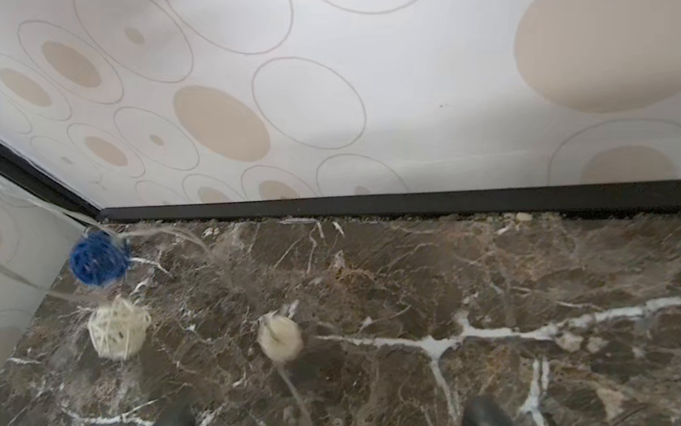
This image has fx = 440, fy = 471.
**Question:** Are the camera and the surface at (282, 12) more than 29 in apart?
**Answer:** No.

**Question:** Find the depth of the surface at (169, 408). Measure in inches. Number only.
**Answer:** 16.2

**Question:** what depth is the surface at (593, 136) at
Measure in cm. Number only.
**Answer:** 30.8

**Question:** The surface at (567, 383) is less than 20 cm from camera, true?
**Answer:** No.

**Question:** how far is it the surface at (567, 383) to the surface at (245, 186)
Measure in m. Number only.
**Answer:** 0.373

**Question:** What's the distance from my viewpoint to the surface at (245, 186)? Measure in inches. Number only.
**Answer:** 20.5

